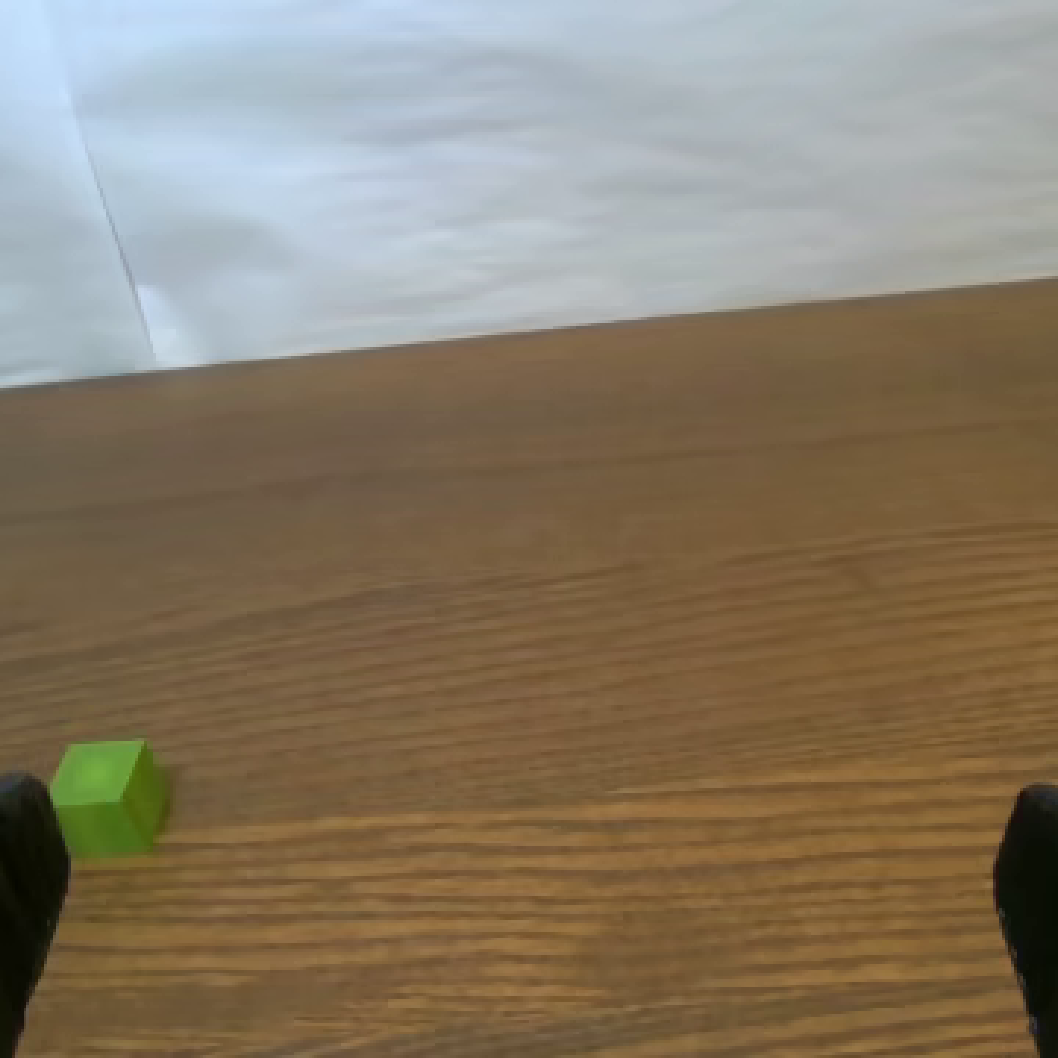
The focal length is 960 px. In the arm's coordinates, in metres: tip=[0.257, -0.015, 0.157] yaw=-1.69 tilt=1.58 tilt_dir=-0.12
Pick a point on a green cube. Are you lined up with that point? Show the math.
Green cube: at (107, 783)
Where the gripper would land if lowered vertically: below the image
Gap right in the image ≈ -0.157 m
Gap up in the image ≈ 0.131 m
Image right, in the arm's axes = (cos(yaw), sin(yaw)) = (cos(-1.69), sin(-1.69)) = (-0.119, -0.993)
Image up, in the arm's axes = (-sin(yaw), cos(yaw)) = (0.993, -0.119)
Move = gap right * image right + gap up * image up = -0.157 * (-0.119, -0.993) + 0.131 * (0.993, -0.119) = (0.149, 0.140) m
New position = tip + move = (0.257, -0.015) + (0.149, 0.140) = (0.406, 0.125) m
Distance to move = sqrt(0.149^2 + 0.140^2) = 0.204 m
Lined up (within 0.02 m)? 0.204 >= 0.02, so no
